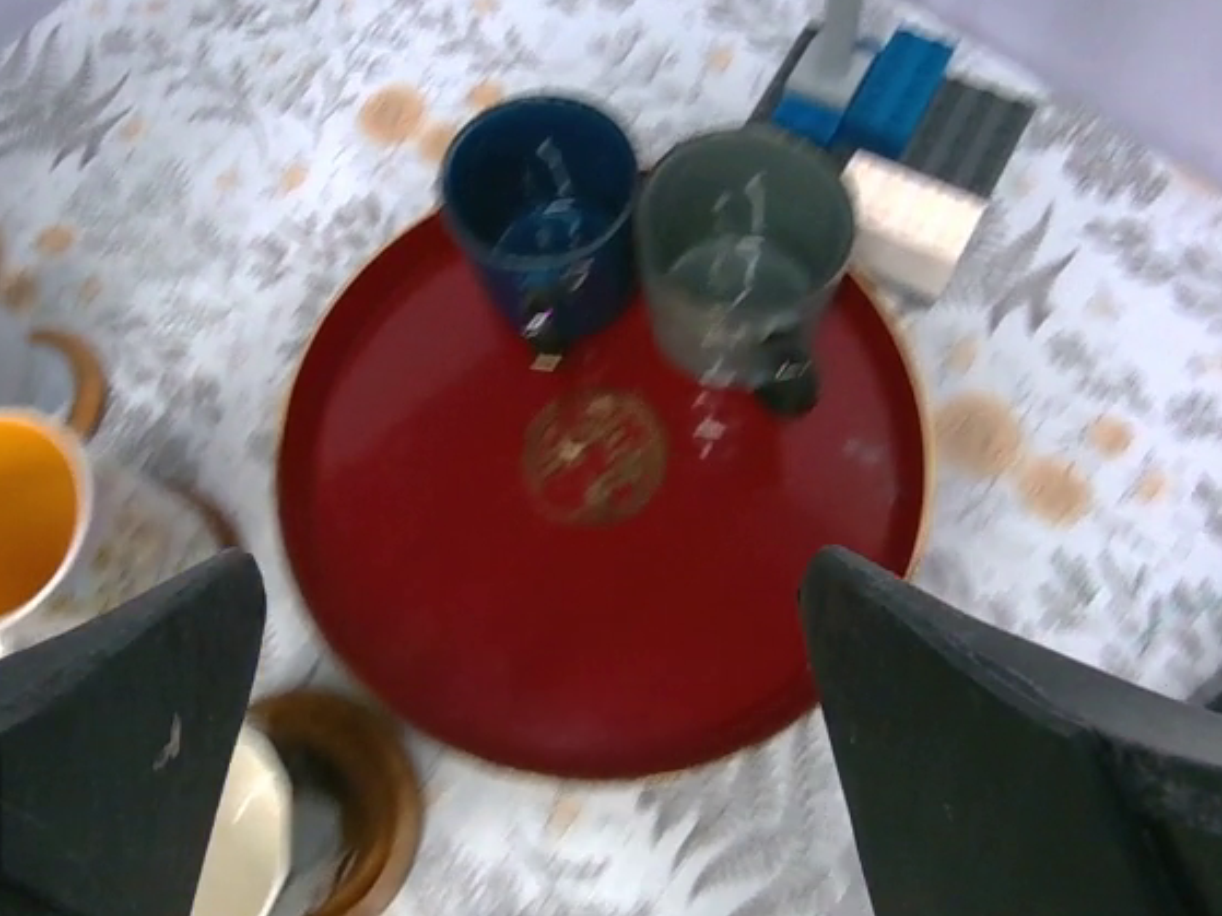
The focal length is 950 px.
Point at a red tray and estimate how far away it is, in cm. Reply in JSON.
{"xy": [556, 527], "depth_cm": 44.6}
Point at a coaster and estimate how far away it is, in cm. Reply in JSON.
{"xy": [324, 724], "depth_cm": 42.5}
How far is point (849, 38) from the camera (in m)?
0.440
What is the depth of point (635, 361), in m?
0.468
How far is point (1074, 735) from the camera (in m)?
0.075
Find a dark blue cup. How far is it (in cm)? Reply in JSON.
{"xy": [543, 156], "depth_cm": 44.8}
